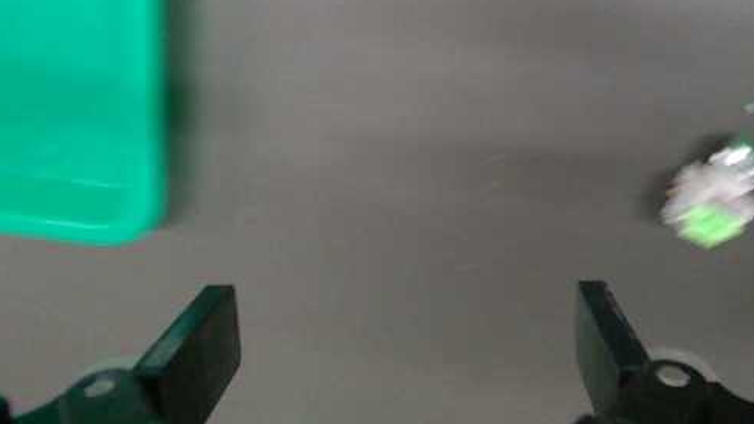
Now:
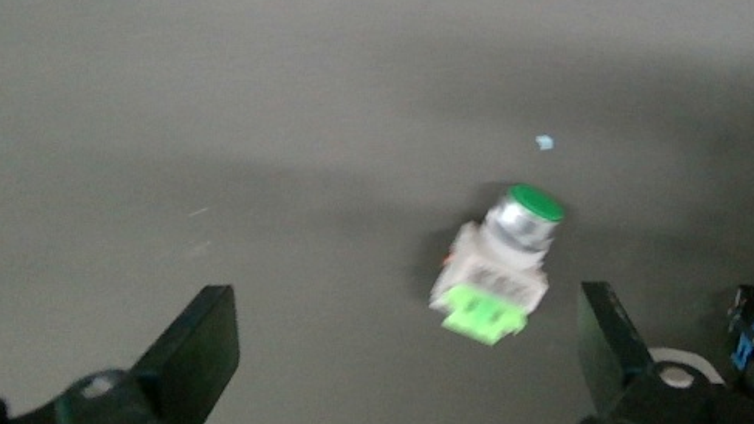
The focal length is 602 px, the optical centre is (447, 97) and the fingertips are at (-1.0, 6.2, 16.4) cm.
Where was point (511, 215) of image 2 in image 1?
[733, 158]
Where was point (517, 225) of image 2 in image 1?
[738, 164]
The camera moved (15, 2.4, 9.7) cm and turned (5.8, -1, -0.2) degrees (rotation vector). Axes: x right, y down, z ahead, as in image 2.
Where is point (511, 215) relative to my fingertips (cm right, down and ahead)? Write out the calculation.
In image 1: (733, 158)
Lens distortion: small
Corrected for the turn = (733, 158) rotated by (-5.8, 1, 0.2) degrees = (750, 222)
Parallax in x = 750 − 511 = 239 px
Pixels from centre = 750 − 447 = 303 px
Depth = (focal length × move right − pixels from centre × move ahead) / parallax = (602 × 15 − 303 × 9.7) / 239 = (9030 − 2939.1) / 239 = 6090.9 / 239 = 25.5 cm
Right of the camera = (x − centre x) × depth / focal length = (511 − 447) × 25.5 / 602 = 2.7 cm
Down from the camera = (y − centre y) × depth / focal length = (215 − 97) × 25.5 / 602 = 5.0 cm
From the fingertips = (right, down, depth) − fingertips = (2.7, 5.0, 25.5) − (-1.0, 6.2, 16.4) = (3.7, -1.2, 9.1) cm
Is that point where the fingertips would close? no
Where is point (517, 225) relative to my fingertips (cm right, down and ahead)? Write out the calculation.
In image 1: (738, 164)
Lens distortion: small
Corrected for the turn = (738, 164) rotated by (-5.8, 1, 0.2) degrees = (756, 229)
Parallax in x = 756 − 517 = 239 px
Pixels from centre = 756 − 447 = 309 px
Depth = (focal length × move right − pixels from centre × move ahead) / parallax = (602 × 15 − 309 × 9.7) / 239 = (9030 − 2997.3) / 239 = 6032.7 / 239 = 25.2 cm
Right of the camera = (x − centre x) × depth / focal length = (517 − 447) × 25.2 / 602 = 2.9 cm
Down from the camera = (y − centre y) × depth / focal length = (225 − 97) × 25.2 / 602 = 5.4 cm
From the fingertips = (right, down, depth) − fingertips = (2.9, 5.4, 25.2) − (-1.0, 6.2, 16.4) = (3.9, -0.8, 8.8) cm
Is that point where the fingertips would close? no
